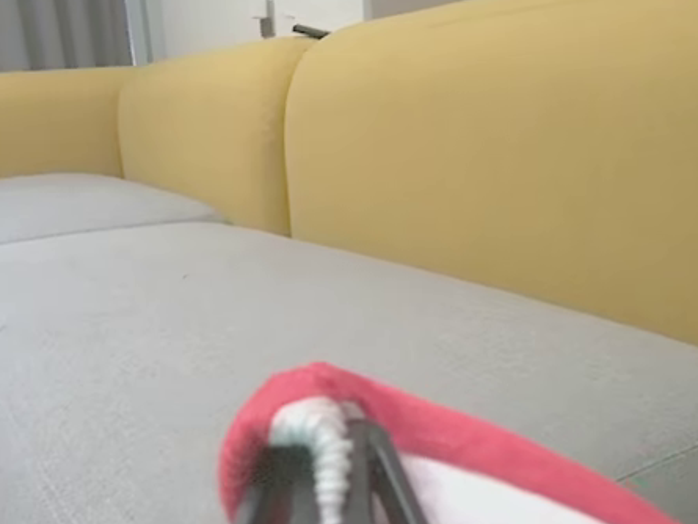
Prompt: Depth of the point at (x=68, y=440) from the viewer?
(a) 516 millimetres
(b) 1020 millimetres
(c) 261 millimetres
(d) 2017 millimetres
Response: (a)

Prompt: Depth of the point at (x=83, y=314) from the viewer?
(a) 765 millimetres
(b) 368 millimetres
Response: (a)

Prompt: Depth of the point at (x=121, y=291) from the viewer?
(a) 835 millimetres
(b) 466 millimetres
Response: (a)

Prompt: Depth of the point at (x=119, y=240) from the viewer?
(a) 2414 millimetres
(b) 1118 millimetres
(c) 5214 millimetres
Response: (b)

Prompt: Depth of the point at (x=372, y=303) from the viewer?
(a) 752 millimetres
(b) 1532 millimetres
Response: (a)

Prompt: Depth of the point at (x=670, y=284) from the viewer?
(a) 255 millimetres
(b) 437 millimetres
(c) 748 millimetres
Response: (c)

